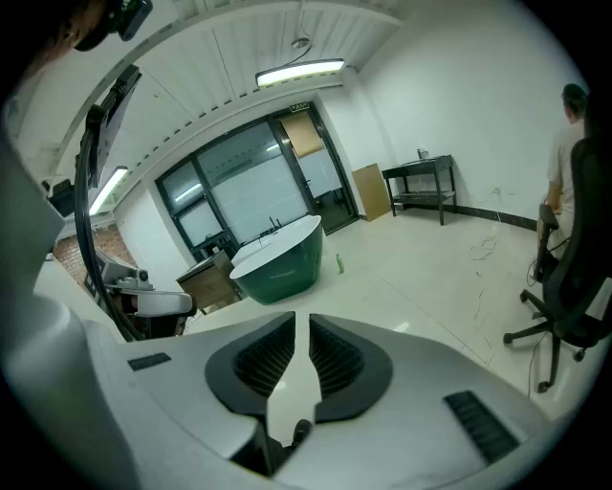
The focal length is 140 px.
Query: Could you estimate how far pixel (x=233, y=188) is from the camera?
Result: It's about 233.2 cm away.
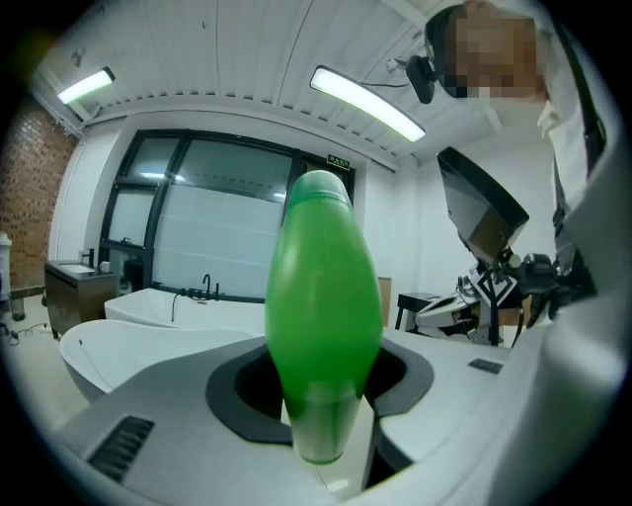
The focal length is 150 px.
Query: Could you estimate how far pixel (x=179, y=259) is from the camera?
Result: It's about 130.8 cm away.
